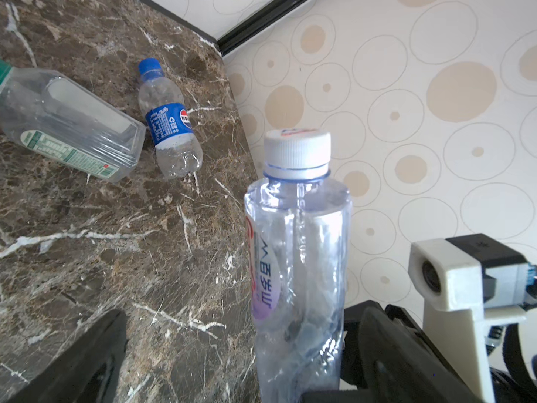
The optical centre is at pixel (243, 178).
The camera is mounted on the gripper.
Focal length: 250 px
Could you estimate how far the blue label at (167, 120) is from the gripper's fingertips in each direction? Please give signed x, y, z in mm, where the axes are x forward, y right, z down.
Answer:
(234, -98, -126)
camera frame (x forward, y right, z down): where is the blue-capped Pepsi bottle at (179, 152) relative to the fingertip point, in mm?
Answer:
(233, -82, -87)
